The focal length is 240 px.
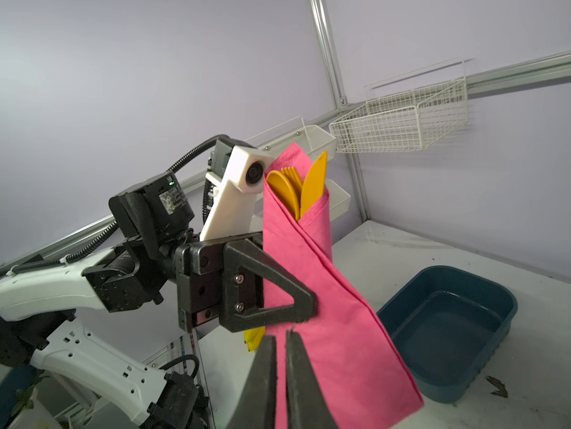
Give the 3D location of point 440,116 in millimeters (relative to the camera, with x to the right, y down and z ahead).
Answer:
(361, -216, 567)

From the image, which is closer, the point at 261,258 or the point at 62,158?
the point at 261,258

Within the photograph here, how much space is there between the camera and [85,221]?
0.57m

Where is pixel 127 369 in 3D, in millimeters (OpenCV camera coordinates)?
(-268, 246, 406)

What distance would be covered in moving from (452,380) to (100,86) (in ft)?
2.92

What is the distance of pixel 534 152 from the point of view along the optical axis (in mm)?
474

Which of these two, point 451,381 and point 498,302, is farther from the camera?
point 498,302

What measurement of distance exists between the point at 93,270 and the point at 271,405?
30.5 centimetres

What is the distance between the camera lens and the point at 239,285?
0.18m

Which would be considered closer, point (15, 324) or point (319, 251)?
point (319, 251)

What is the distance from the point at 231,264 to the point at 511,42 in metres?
0.59

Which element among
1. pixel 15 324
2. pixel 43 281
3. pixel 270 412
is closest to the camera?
pixel 270 412

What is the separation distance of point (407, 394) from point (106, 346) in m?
0.48

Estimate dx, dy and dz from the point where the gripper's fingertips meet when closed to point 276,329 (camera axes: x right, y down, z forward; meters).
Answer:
(-0.003, 0.032, 0.084)

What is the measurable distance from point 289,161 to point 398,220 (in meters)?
0.77

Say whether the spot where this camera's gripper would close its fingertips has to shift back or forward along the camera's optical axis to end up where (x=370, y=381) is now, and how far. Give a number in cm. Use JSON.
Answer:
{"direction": "forward", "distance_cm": 3.8}

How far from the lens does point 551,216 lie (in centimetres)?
49.8

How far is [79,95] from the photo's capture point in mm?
515

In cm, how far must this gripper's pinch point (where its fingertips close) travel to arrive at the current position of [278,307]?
8.3

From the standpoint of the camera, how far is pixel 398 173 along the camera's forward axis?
2.526ft

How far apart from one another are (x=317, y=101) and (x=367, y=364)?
78.2 cm

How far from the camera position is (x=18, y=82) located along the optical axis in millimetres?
468

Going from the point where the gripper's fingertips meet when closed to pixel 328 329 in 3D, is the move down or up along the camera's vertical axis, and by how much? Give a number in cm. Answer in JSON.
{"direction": "down", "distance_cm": 2.1}

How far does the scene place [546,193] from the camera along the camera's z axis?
0.49 m

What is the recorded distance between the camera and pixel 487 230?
0.61m

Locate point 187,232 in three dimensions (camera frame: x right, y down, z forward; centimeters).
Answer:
(-10.7, 1.8, 25.8)

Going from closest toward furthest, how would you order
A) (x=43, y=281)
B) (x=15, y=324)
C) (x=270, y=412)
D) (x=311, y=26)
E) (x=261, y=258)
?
(x=270, y=412)
(x=261, y=258)
(x=43, y=281)
(x=15, y=324)
(x=311, y=26)
